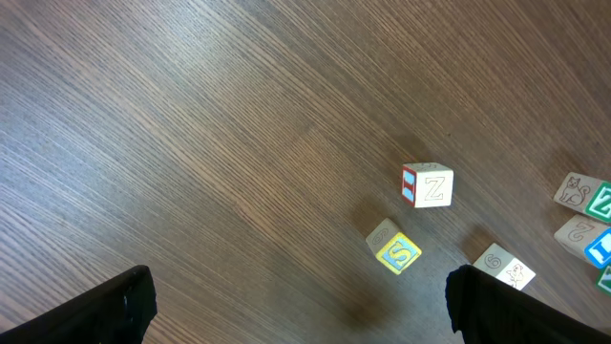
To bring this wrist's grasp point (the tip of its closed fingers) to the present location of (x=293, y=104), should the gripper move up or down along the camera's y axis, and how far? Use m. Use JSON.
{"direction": "up", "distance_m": 0.088}

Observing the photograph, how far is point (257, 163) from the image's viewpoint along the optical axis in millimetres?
258

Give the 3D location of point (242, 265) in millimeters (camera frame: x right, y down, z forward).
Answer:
(-58, 83, 278)

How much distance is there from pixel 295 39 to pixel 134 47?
12.1 cm

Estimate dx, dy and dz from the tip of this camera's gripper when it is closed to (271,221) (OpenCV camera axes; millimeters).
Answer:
(-30, 8, 176)

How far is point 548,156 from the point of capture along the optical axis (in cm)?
28.0

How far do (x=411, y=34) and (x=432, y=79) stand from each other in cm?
4.0

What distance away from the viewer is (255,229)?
27.2cm

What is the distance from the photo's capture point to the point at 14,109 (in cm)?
23.2

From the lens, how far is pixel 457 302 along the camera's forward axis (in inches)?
3.69

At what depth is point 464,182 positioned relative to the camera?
279mm

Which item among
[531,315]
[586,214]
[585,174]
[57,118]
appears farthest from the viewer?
[585,174]

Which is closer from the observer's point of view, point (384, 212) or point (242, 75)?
point (242, 75)

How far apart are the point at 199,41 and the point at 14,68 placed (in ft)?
0.444

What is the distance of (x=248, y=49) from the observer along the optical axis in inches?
9.33

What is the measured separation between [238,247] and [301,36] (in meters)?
0.183

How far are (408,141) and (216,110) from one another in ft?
0.529

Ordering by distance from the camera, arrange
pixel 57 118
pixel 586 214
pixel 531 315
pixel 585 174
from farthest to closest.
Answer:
1. pixel 585 174
2. pixel 586 214
3. pixel 57 118
4. pixel 531 315

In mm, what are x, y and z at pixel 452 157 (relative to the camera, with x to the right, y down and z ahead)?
(128, -14, 272)

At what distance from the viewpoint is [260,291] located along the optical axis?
28.6 cm

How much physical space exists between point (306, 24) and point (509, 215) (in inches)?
9.90

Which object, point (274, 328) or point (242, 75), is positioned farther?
point (274, 328)

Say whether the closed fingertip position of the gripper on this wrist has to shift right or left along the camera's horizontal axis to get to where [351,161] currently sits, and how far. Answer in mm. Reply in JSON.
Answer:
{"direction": "right", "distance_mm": 39}

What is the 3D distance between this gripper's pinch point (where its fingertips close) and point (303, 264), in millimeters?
195

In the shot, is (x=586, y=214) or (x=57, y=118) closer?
(x=57, y=118)

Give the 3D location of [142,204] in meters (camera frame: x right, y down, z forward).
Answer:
(-0.138, 0.026, 0.258)

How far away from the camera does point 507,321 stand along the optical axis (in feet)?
0.236
